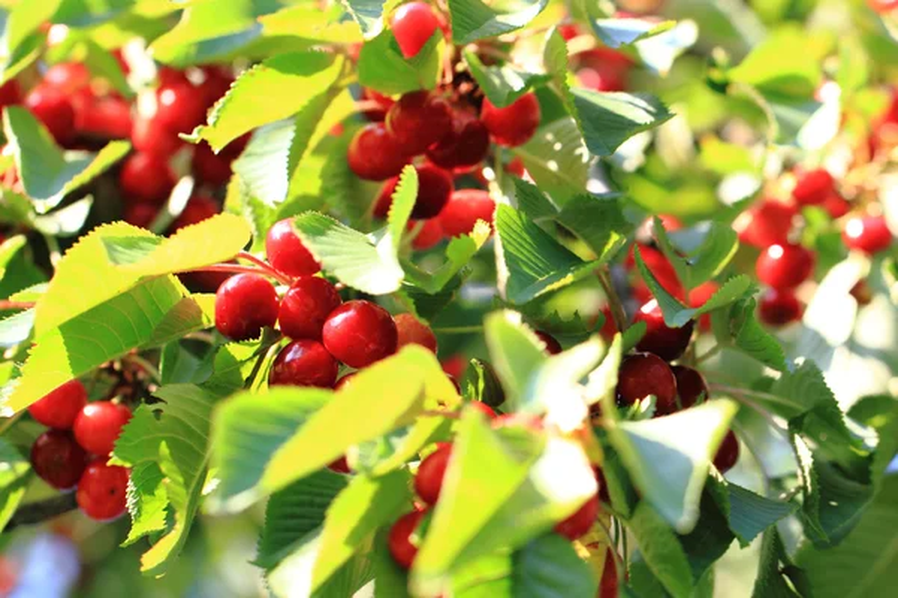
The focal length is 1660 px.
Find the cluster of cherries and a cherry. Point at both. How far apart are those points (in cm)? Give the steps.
Cluster of cherries: at (81, 449), depth ≈ 51.1 cm
Cherry: at (425, 196), depth ≈ 49.6 cm
Gap in the image plane ≈ 13.1 cm
Depth gap = 51.1 - 49.6 = 1.5 cm
Straight-line distance = √(gap in the image plane² + depth gap²) = √(13.1² + 1.5²) = 13.2 cm
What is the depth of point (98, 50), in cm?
62.2
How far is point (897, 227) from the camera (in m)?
0.663
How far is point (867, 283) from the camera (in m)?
0.658
